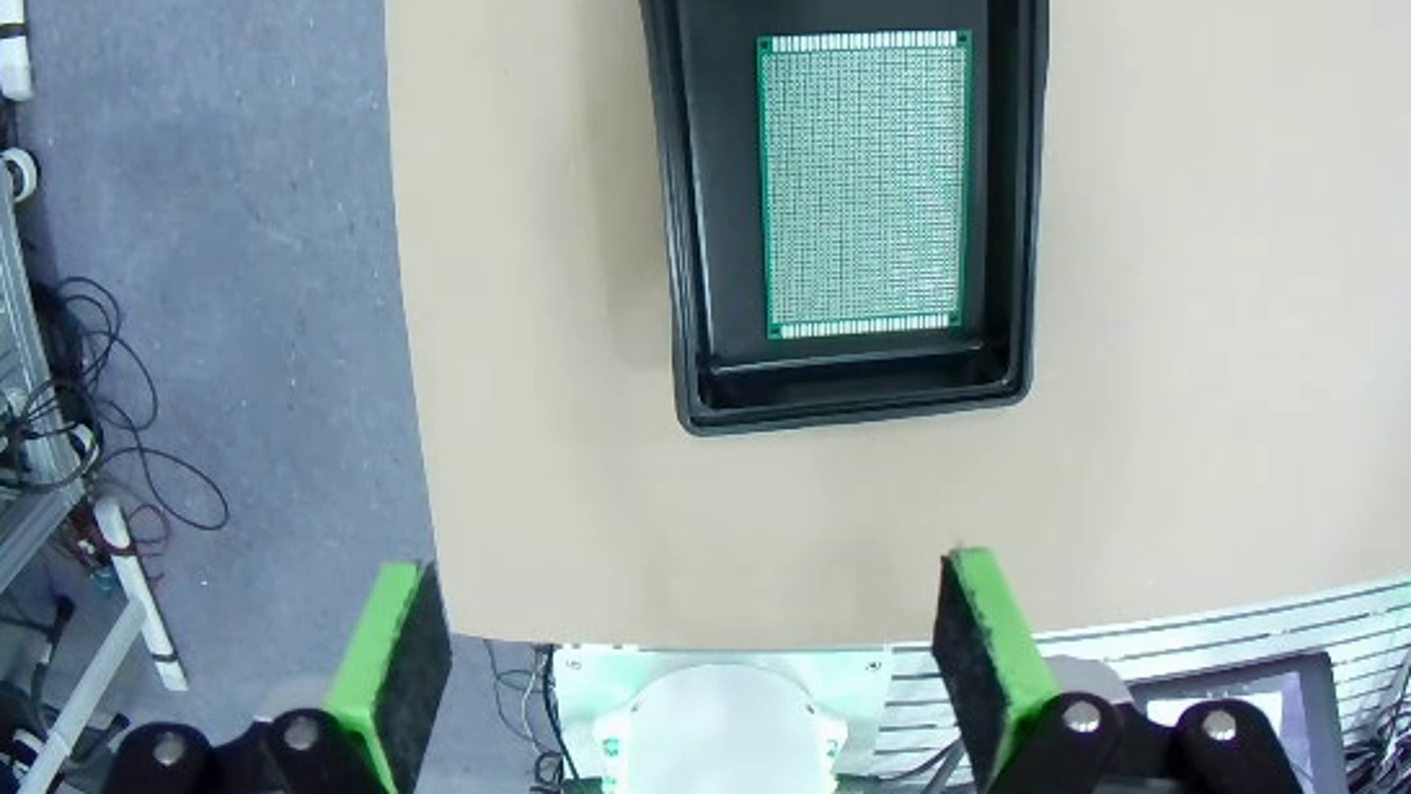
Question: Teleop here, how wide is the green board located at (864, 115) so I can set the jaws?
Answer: roughly 80 mm

